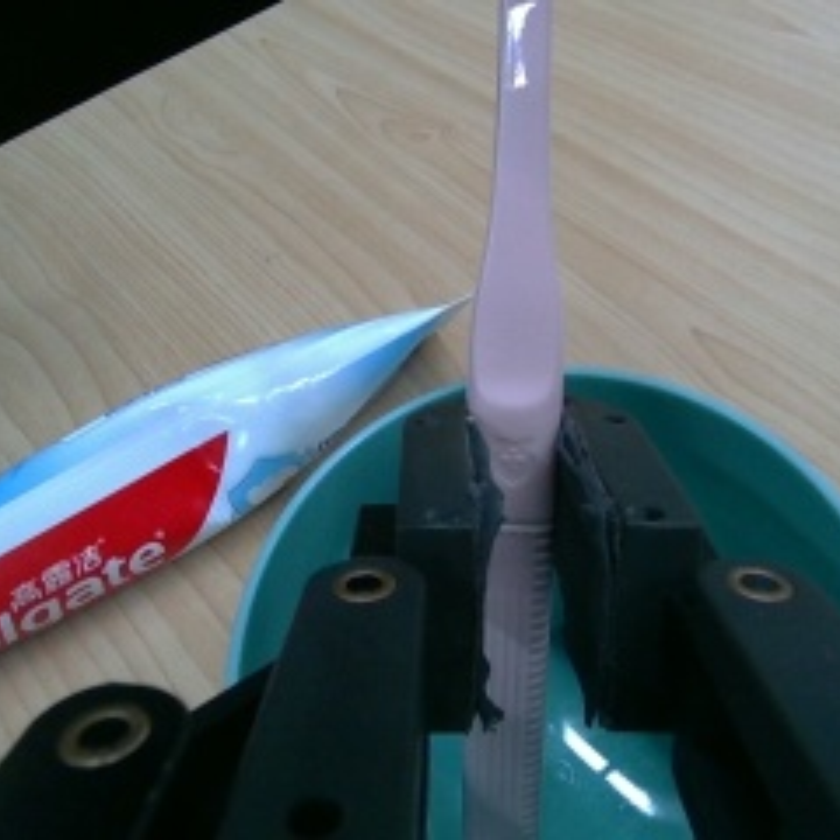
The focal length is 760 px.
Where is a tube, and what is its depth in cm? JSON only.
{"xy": [117, 498], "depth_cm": 20.3}
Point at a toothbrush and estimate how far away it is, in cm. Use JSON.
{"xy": [516, 299], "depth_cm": 9.2}
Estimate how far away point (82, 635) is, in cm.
21.6
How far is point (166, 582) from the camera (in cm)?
22.3
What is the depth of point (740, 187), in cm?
28.8
